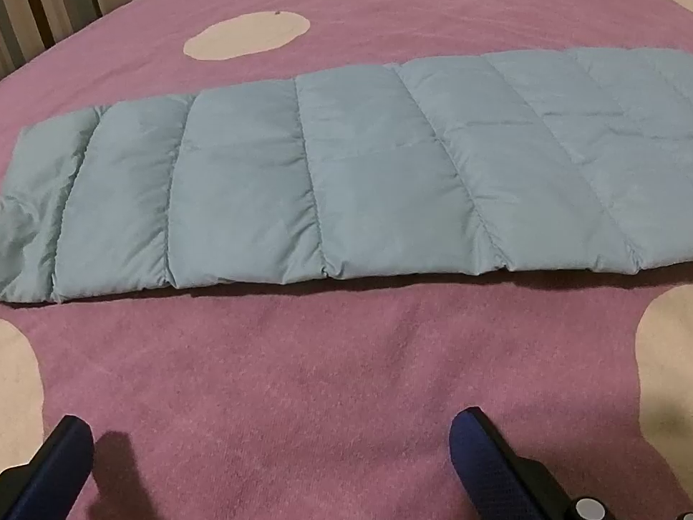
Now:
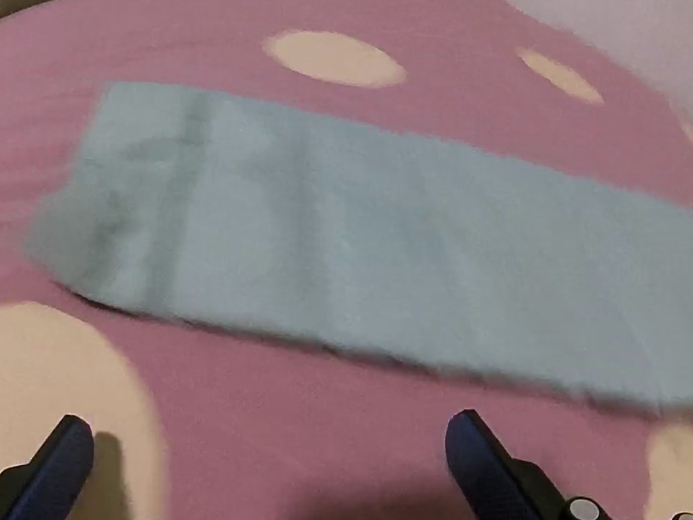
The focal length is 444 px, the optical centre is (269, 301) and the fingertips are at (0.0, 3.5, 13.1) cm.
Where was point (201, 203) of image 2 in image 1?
[84, 199]
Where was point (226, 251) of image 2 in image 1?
[100, 232]
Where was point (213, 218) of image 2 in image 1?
[92, 207]
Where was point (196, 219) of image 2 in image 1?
[80, 213]
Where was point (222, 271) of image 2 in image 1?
[96, 249]
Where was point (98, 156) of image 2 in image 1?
[15, 189]
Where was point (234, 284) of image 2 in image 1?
[105, 257]
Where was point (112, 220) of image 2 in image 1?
[22, 236]
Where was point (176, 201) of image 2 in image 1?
[67, 203]
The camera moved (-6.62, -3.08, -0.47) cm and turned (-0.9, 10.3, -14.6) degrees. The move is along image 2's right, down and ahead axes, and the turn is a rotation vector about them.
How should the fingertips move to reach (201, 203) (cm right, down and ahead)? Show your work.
Same point in image 1: (84, 199)
Lens distortion: too large to triangulate
Depth ≈ 15.8 cm
Right of the camera = (x - centre x) * depth / focal length = (201 - 269) * 15.8 / 444 = -2.4 cm
Down from the camera = (y - centre y) * depth / focal length = (203 - 301) * 15.8 / 444 = -3.5 cm
From the fingertips = (right, down, depth) - fingertips = (-2.4, -3.5, 15.8) - (0.0, 3.5, 13.1) = (-2.4, -7.0, 2.7) cm
Would the fingertips close on that exact spot? no
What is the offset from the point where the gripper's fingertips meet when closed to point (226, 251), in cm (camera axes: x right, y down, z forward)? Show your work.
Same point in image 1: (100, 232)
Lens distortion: small
Without the rotation = (100, 232) rotated by (0.9, -10.3, 14.6) degrees = (28, 164)
Shift in x = 28 - 226 = -198 px
Pixels from centre = 28 - 269 = -241 px
Depth = (focal length * move right - pixels from centre * move ahead) / shift = (444 * (-6.62) - (-241) * (-0.47)) / (-198) = (-2939.28 - 113.27) / (-198) = -3052.55 / (-198) = 15.4 cm
Right of the camera = (x - centre x) * depth / focal length = (226 - 269) * 15.4 / 444 = -1.5 cm
Down from the camera = (y - centre y) * depth / focal length = (251 - 301) * 15.4 / 444 = -1.7 cm
From the fingertips = (right, down, depth) - fingertips = (-1.5, -1.7, 15.4) - (0.0, 3.5, 13.1) = (-1.5, -5.2, 2.3) cm
Would the fingertips close on that exact spot? no
